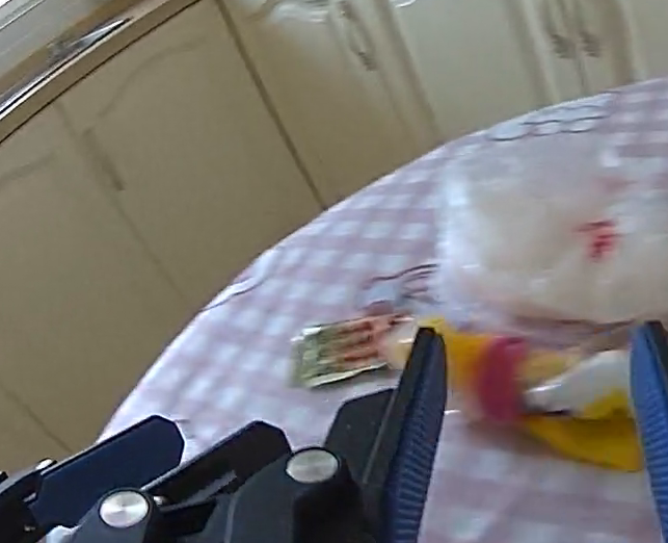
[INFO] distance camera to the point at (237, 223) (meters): 1.438
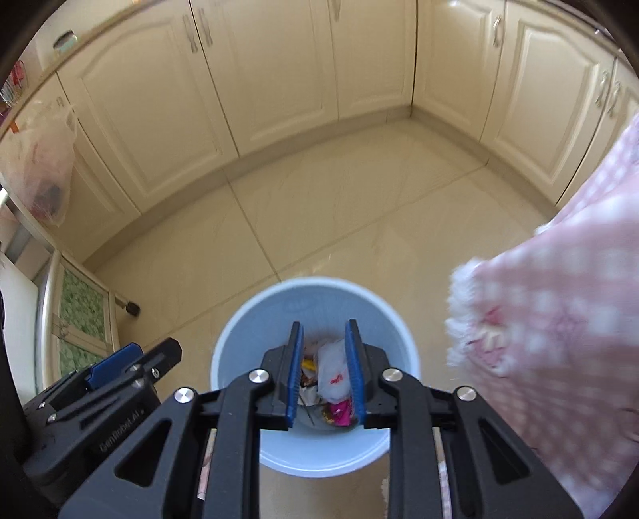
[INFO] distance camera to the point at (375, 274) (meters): 0.595
